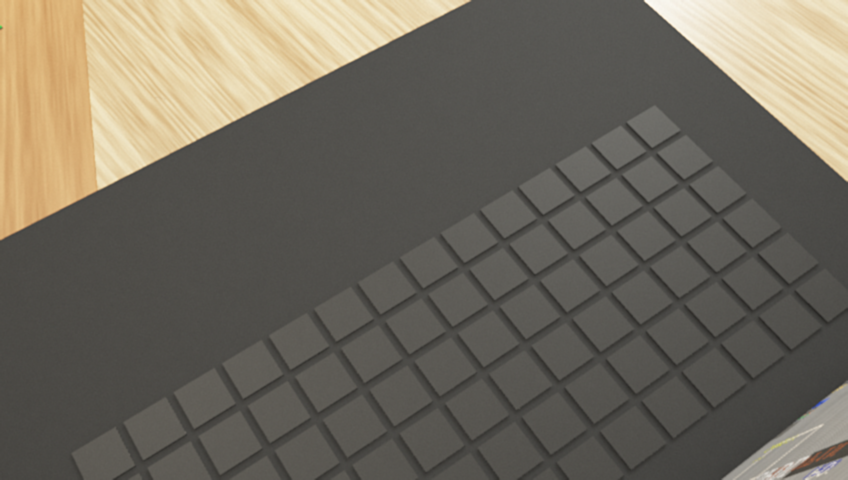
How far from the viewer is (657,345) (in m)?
0.308

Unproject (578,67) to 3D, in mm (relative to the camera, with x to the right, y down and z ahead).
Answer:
(68, -76, 373)

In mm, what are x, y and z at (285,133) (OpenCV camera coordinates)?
(-58, -44, 356)

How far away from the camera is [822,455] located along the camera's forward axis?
0.629 ft

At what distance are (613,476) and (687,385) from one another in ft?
0.144

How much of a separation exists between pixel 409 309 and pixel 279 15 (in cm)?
17.4

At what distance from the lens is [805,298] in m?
0.316

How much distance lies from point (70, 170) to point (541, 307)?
0.206 metres

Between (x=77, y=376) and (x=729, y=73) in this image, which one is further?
(x=729, y=73)

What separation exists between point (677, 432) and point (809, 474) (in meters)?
0.111

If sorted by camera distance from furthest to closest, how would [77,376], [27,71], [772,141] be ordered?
[27,71]
[772,141]
[77,376]

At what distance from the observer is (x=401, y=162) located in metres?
0.348

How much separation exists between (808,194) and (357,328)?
18.7 centimetres

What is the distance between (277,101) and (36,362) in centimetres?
14.1

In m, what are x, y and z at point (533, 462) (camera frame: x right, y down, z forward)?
(0.037, 0.075, 0.286)

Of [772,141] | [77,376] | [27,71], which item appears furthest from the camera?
[27,71]

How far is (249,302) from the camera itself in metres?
0.317

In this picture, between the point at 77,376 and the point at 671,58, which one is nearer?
the point at 77,376

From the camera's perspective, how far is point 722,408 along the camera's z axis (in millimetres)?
296

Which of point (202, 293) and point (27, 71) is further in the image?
point (27, 71)

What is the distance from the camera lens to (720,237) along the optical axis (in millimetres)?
329

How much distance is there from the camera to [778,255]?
1.067 feet

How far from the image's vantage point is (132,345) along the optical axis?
0.308 m
